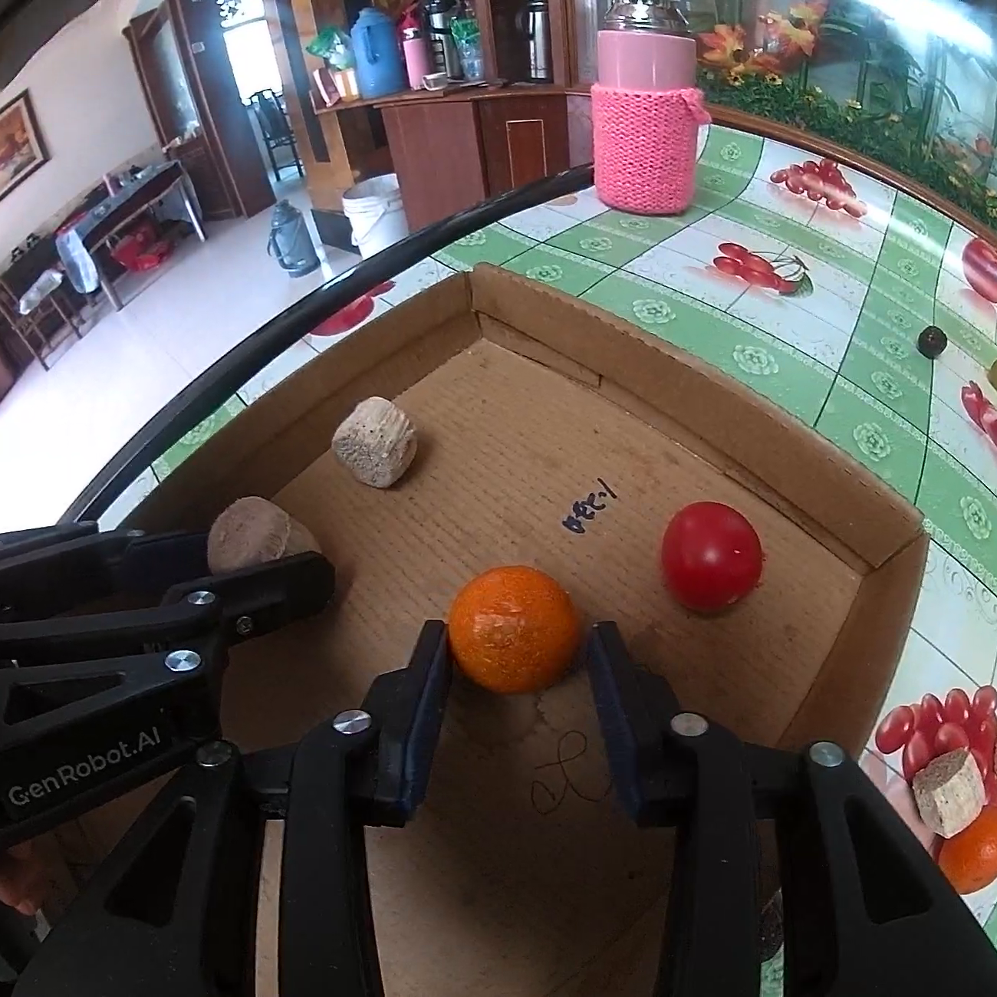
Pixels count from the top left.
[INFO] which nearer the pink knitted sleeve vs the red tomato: The red tomato.
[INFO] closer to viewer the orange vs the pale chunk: The orange.
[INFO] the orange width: 33 mm.
